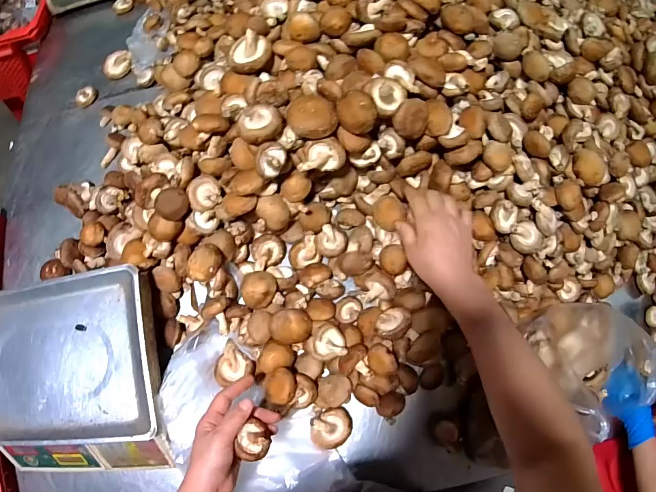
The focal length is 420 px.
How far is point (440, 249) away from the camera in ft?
1.66

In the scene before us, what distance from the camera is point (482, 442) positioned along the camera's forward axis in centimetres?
55.1

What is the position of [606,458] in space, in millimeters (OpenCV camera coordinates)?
(585, 399, 633)

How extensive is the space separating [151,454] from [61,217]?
0.47 meters

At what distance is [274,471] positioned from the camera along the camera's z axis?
21.53 inches

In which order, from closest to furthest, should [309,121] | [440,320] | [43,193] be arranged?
[309,121], [440,320], [43,193]

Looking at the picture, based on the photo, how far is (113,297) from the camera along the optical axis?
21.02 inches

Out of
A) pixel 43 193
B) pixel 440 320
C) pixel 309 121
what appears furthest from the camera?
pixel 43 193

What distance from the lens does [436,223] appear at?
528 mm

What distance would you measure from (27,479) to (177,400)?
1.301ft

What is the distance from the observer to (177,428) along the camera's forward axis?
517mm

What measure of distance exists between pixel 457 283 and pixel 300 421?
1.015 feet

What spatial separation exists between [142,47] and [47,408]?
69.8 cm

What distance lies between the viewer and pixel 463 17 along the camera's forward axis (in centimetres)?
53.8

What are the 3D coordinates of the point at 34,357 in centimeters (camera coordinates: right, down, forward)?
(-43.9, 15.7, 50.1)

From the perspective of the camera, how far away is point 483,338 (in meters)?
0.43

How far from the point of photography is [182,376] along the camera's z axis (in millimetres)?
539

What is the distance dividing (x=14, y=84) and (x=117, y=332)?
2.926 ft

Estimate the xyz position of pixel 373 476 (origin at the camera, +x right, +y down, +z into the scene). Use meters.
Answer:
(0.084, 0.379, 0.622)

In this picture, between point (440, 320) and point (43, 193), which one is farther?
point (43, 193)

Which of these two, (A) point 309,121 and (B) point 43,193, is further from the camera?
(B) point 43,193

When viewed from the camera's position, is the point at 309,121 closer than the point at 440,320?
Yes

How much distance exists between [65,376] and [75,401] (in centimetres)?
4.0
